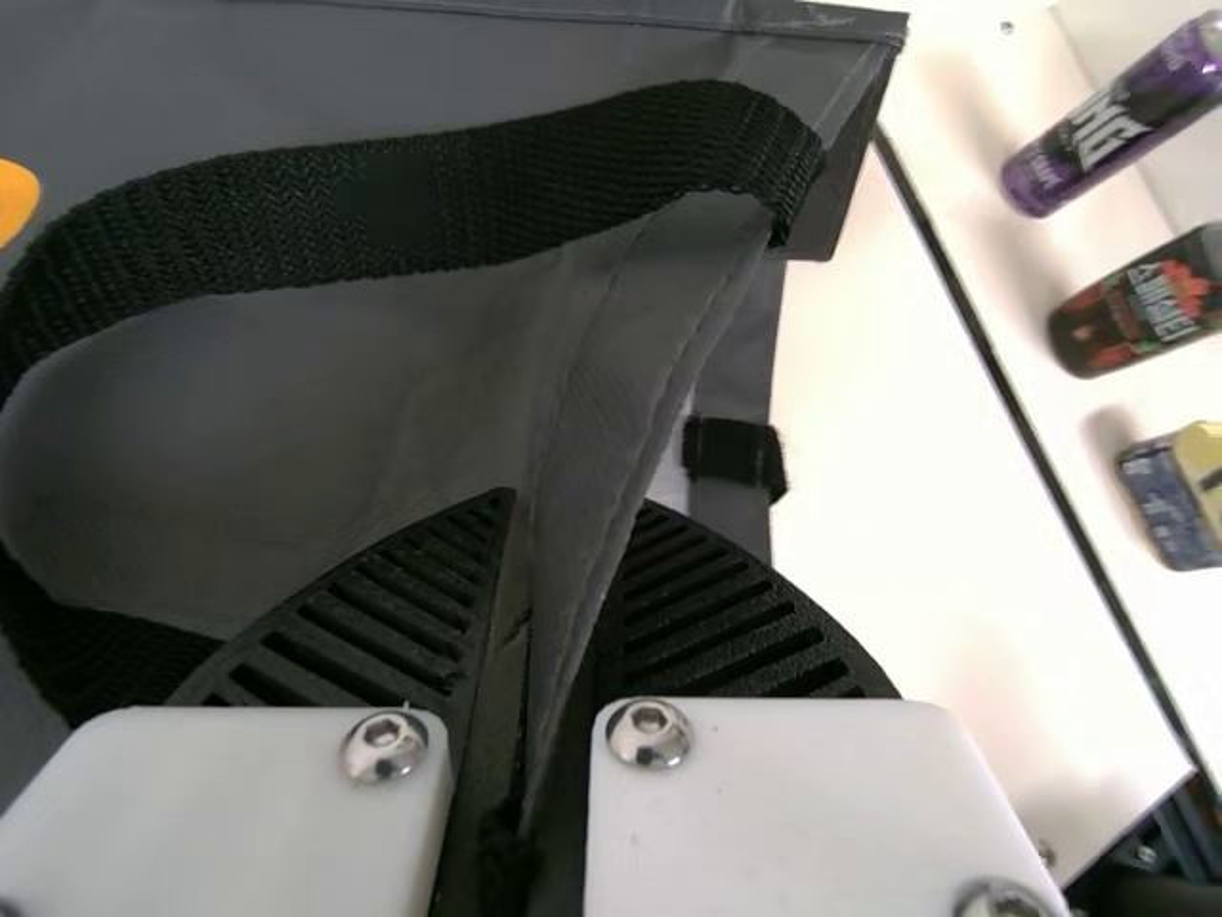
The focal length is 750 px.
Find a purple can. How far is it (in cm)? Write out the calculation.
Pixel: (1173, 85)
Endpoints: (1103, 90), (1148, 150)
Apparent size = √((1148 − 1103)² + (150 − 90)²) = 75 px
Real size ≈ 5.2 cm
Distance = focal length × real size ÷ apparent size = 750 × 5.2 ÷ 75 = 52.0 cm
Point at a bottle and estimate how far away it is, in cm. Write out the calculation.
Pixel: (1159, 304)
Endpoints: (1127, 265), (1168, 347)
Apparent size = √((1168 − 1127)² + (347 − 265)²) = 92 px
Real size ≈ 6.1 cm
Distance = focal length × real size ÷ apparent size = 750 × 6.1 ÷ 92 = 49.7 cm
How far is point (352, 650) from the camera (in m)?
0.087
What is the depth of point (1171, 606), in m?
0.516
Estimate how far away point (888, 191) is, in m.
0.534
